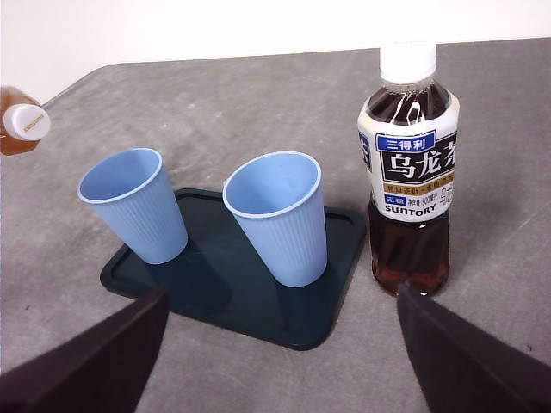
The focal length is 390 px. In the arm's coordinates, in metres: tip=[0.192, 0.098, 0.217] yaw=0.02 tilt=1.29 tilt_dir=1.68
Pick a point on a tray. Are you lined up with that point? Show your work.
Tray: pixel (219, 284)
Spot straight below the gripper: below the image
Gap right in the image ≈ -0.117 m
Gap up in the image ≈ 0.176 m
Image right, in the arm's axes = (cos(yaw), sin(yaw)) = (cos(0.02), sin(0.02)) = (1.000, 0.020)
Image up, in the arm's axes = (-sin(yaw), cos(yaw)) = (-0.020, 1.000)
Move = gap right · image right + gap up · image up = -0.117 · (1.000, 0.020) + 0.176 · (-0.020, 1.000) = (-0.121, 0.174) m
New position = tip + move = (0.192, 0.098) + (-0.121, 0.174) = (0.071, 0.272) m
Length of the move = √((-0.121)² + 0.174²) = 0.212 m
Lined up (within 0.02 m)? 0.212 ≥ 0.02, so no
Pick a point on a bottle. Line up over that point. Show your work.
Bottle: pixel (408, 120)
Spot straight below the gripper: below the image
Gap right in the image ≈ 0.068 m
Gap up in the image ≈ 0.126 m
Image right, in the arm's axes = (cos(yaw), sin(yaw)) = (cos(0.02), sin(0.02)) = (1.000, 0.020)
Image up, in the arm's axes = (-sin(yaw), cos(yaw)) = (-0.020, 1.000)
Move = gap right · image right + gap up · image up = 0.068 · (1.000, 0.020) + 0.126 · (-0.020, 1.000) = (0.065, 0.127) m
New position = tip + move = (0.192, 0.098) + (0.065, 0.127) = (0.257, 0.225) m
Length of the move = √(0.065² + 0.127²) = 0.143 m
Lined up to begin with (within 0.02 m)? 0.143 ≥ 0.02, so no
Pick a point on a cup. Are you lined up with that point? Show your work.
Cup: pixel (119, 176)
Spot straight below the gripper: below the image
Gap right in the image ≈ -0.205 m
Gap up in the image ≈ 0.263 m
Image right, in the arm's axes = (cos(yaw), sin(yaw)) = (cos(0.02), sin(0.02)) = (1.000, 0.020)
Image up, in the arm's axes = (-sin(yaw), cos(yaw)) = (-0.020, 1.000)
Move = gap right · image right + gap up · image up = -0.205 · (1.000, 0.020) + 0.263 · (-0.020, 1.000) = (-0.210, 0.259) m
New position = tip + move = (0.192, 0.098) + (-0.210, 0.259) = (-0.018, 0.357) m
Length of the move = √((-0.210)² + 0.259²) = 0.333 m
Lined up (within 0.02 m)? 0.333 ≥ 0.02, so no
